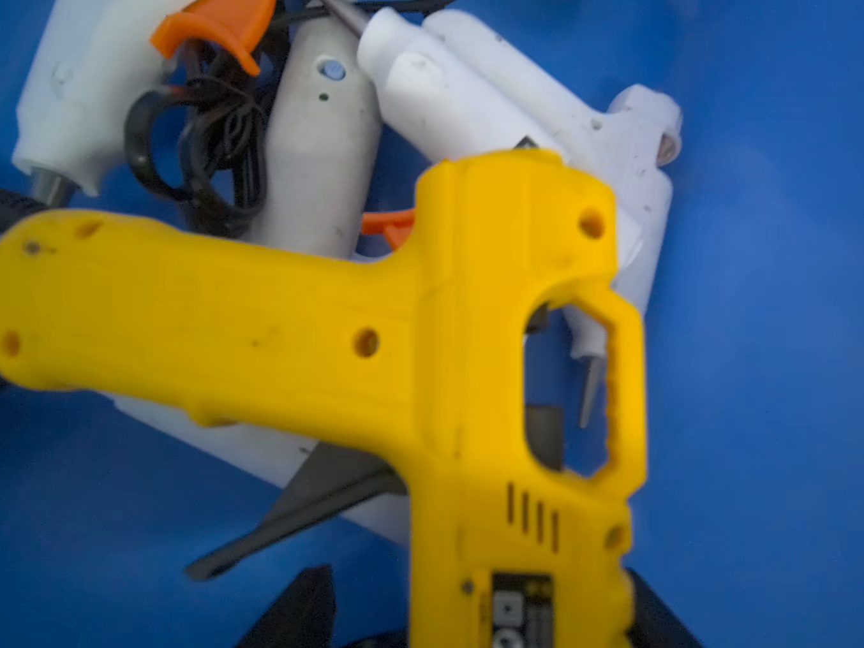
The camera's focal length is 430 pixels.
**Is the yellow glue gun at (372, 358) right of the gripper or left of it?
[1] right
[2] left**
2

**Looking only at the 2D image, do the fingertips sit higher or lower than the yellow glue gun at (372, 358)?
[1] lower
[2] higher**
1

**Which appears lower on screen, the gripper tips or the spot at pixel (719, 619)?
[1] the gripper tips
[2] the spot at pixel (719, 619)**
2

